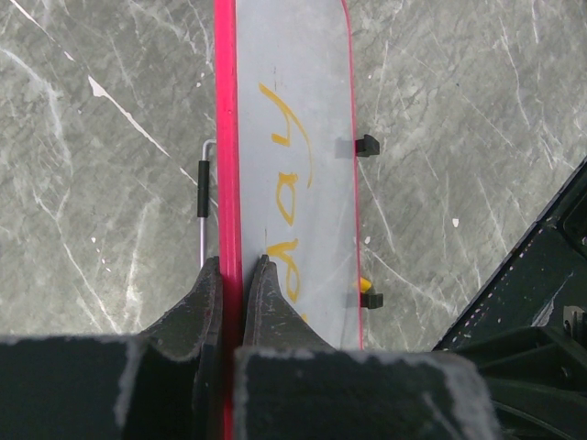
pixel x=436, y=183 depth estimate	0.440 metres.
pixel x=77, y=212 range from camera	0.333 metres.
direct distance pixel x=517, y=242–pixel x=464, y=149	0.122 metres.
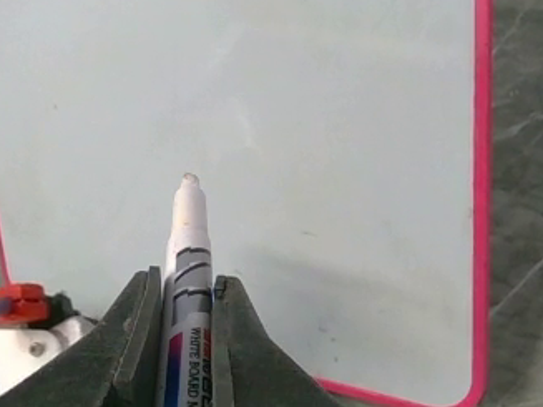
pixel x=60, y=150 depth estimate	0.450 metres.
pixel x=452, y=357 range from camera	0.345 metres.
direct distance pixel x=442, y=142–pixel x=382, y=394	0.135 metres.
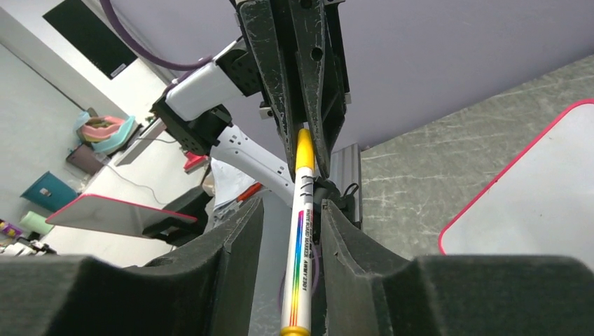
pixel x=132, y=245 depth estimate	2.262 metres.
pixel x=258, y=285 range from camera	0.708 metres.
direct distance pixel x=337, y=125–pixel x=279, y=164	0.351 metres.
